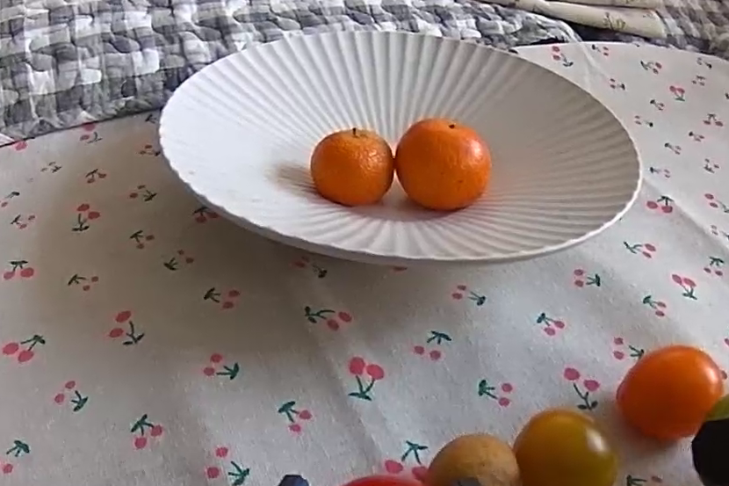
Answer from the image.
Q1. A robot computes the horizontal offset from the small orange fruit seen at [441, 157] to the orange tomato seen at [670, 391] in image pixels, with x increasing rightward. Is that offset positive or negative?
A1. Positive.

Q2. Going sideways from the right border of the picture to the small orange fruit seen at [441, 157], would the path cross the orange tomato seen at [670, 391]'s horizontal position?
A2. Yes.

